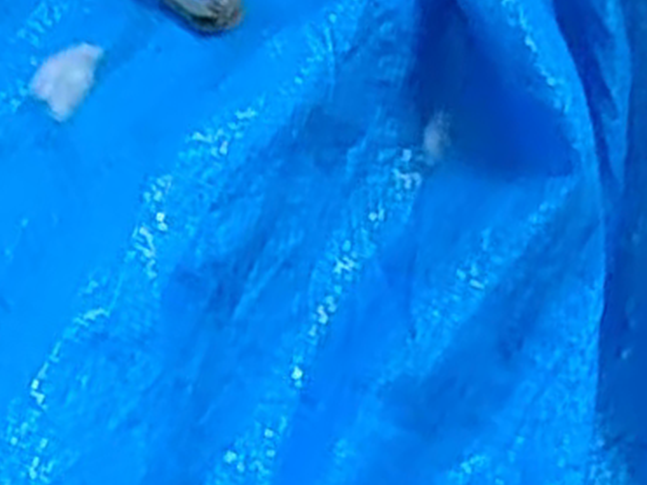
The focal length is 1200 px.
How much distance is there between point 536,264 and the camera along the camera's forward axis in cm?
37.6

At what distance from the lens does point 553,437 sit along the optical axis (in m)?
0.399

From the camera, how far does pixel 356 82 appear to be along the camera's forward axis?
1.267 feet

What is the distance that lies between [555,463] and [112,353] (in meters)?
0.170

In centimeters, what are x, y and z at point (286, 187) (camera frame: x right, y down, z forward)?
(-1.1, -1.7, 36.6)

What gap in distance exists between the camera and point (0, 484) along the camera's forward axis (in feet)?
0.865

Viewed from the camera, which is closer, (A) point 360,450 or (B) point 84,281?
(B) point 84,281

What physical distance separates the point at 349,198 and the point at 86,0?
110mm

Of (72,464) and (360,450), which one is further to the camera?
(360,450)

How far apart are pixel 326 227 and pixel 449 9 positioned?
8.3cm

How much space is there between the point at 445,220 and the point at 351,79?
5.5 centimetres

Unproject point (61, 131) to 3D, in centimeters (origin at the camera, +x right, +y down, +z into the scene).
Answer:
(-7.5, -3.2, 34.1)

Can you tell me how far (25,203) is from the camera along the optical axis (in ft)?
1.065

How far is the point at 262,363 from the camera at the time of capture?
370mm

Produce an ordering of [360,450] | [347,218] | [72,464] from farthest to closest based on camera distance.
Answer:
[347,218] → [360,450] → [72,464]

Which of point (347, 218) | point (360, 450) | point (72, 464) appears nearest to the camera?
point (72, 464)

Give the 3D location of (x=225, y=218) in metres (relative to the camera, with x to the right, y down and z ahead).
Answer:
(-0.027, -0.007, 0.330)

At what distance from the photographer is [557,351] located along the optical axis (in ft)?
1.332

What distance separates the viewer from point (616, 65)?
0.455m

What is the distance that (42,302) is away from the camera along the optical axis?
297mm

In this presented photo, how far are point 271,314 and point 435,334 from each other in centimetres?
5.1

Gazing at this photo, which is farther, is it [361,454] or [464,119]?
[464,119]
